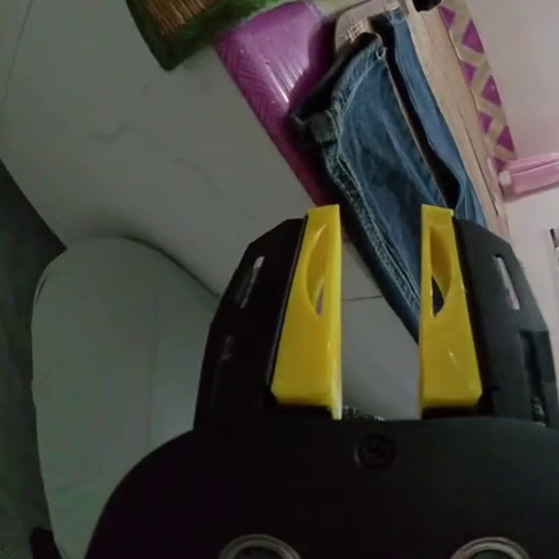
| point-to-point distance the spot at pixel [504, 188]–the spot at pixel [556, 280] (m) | 0.82 |
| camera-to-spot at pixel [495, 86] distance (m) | 1.43 |
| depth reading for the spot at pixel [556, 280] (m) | 1.26 |
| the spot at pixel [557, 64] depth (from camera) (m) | 1.12 |
